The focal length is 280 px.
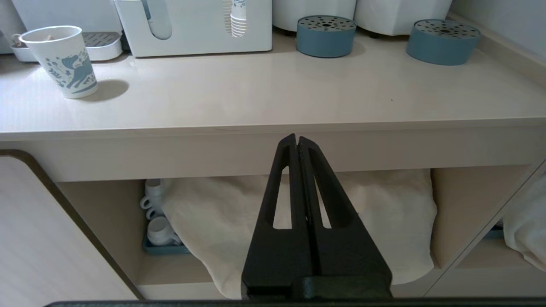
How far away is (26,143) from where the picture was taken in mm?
373

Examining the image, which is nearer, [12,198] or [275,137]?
[275,137]

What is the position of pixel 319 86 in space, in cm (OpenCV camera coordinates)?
(7.7, -11.4, 45.2)

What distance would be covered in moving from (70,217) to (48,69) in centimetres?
24.5

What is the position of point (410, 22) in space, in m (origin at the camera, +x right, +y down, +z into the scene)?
(0.291, -0.279, 0.577)

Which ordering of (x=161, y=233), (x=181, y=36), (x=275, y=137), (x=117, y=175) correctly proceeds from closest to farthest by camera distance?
(x=275, y=137), (x=117, y=175), (x=181, y=36), (x=161, y=233)

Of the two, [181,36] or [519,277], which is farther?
[519,277]

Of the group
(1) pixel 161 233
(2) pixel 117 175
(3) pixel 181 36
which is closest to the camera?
(2) pixel 117 175

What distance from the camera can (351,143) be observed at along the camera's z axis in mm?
400

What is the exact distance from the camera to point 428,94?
43.3 centimetres

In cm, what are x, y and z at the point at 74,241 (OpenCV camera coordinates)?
(-37.2, 16.1, 52.0)

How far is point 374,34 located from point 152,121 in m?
0.54

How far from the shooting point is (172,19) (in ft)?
1.63

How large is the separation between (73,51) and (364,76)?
0.45 m

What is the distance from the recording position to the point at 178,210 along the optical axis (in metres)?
0.68

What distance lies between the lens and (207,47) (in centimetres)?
53.8

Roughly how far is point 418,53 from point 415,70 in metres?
0.06

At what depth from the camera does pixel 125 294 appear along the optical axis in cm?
68.0

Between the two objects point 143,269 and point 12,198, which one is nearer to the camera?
point 12,198

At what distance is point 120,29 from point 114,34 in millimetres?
19

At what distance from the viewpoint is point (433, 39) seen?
503 mm

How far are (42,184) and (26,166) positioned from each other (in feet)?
0.13

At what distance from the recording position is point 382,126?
0.38 metres
